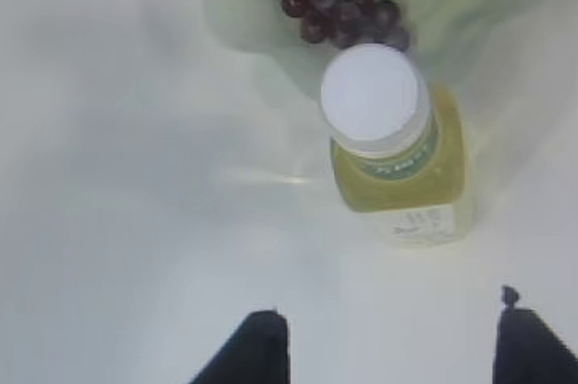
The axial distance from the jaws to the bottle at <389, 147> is eighteen centimetres.
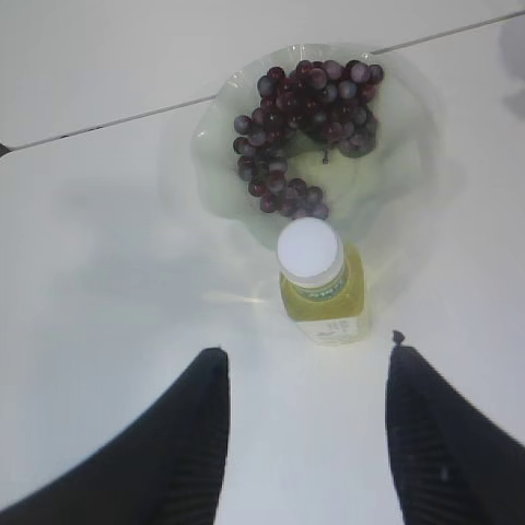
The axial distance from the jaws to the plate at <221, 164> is forty-four centimetres.
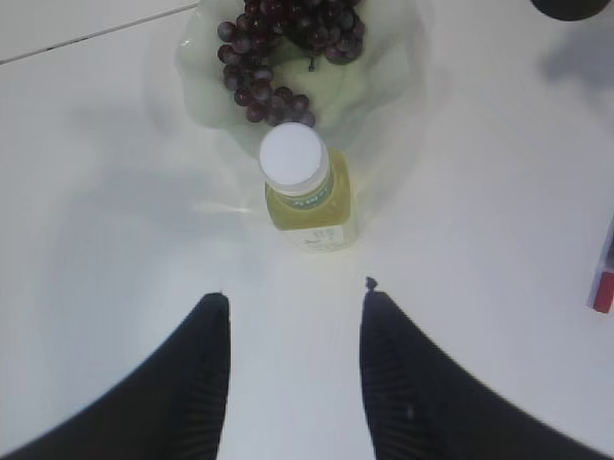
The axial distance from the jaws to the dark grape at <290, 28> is forty centimetres.
